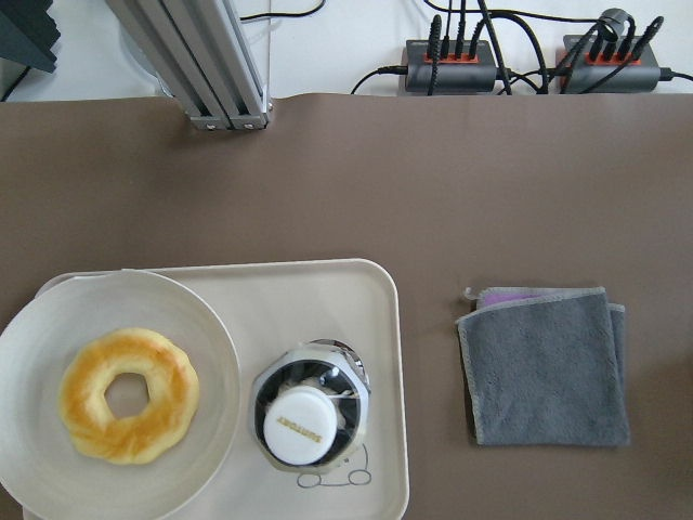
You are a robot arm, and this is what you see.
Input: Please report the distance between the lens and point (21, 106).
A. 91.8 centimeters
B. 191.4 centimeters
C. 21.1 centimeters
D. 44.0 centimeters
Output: D
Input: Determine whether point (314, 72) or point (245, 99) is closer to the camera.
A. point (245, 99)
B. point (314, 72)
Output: A
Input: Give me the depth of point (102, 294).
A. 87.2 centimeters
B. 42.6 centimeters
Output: B
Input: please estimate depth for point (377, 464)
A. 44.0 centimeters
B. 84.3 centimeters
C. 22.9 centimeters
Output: A
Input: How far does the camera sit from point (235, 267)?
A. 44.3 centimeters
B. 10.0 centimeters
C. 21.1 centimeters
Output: A
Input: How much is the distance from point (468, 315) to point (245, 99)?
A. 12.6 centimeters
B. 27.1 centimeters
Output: B
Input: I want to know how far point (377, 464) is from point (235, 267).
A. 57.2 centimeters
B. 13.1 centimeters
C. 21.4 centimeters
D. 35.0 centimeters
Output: C
